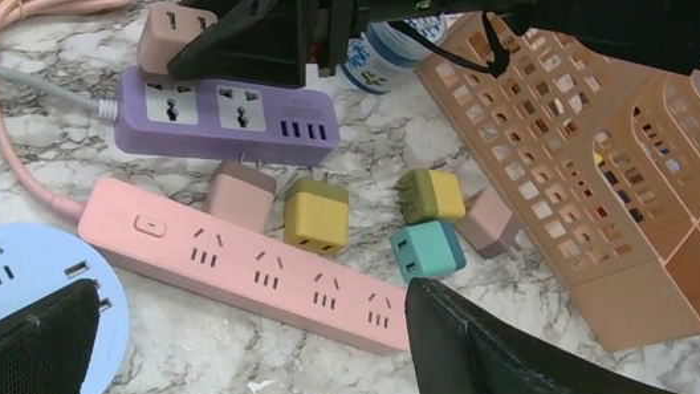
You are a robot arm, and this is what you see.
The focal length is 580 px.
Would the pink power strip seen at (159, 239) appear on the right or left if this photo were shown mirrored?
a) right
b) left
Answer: a) right
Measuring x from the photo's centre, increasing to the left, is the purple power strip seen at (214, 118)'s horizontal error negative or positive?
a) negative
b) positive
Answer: b) positive
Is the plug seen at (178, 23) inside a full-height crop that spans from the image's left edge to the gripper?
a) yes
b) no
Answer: a) yes
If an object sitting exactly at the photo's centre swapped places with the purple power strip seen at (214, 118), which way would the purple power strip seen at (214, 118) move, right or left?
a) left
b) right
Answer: b) right
